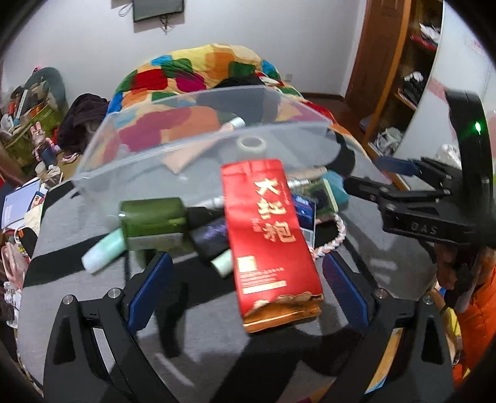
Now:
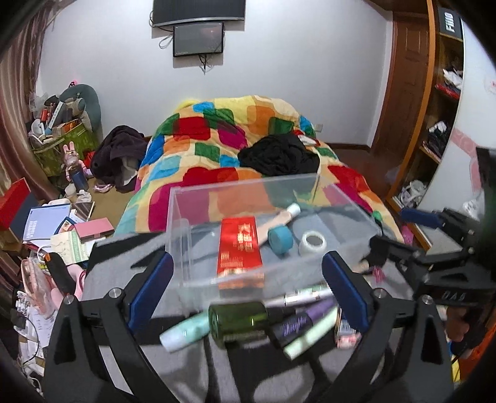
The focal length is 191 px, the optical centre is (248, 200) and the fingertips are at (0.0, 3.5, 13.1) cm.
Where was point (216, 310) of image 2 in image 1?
[123, 207]
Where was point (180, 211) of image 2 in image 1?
[120, 138]
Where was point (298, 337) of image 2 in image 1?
[229, 245]
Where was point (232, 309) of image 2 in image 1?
[140, 205]
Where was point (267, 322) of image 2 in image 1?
[186, 224]
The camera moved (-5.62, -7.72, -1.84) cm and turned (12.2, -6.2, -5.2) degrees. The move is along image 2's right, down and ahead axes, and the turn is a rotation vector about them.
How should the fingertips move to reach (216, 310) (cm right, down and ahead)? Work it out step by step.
In image 1: (123, 207)
Lens distortion: too large to triangulate
Depth by eye ≈ 14.9 cm
Right of the camera ≈ -2.8 cm
Down from the camera ≈ 9.9 cm
Offset = (right, down, depth) − fingertips = (-2.8, 9.9, 14.9) − (0.0, 3.5, 13.1) = (-2.8, 6.4, 1.8) cm
Between the fingers? no
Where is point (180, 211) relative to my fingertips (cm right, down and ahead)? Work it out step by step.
In image 1: (120, 138)
Lens distortion: too large to triangulate
Depth by eye ≈ 28.6 cm
Right of the camera ≈ -10.6 cm
Down from the camera ≈ 1.9 cm
Offset = (right, down, depth) − fingertips = (-10.6, 1.9, 28.6) − (0.0, 3.5, 13.1) = (-10.6, -1.6, 15.5) cm
Between the fingers? no
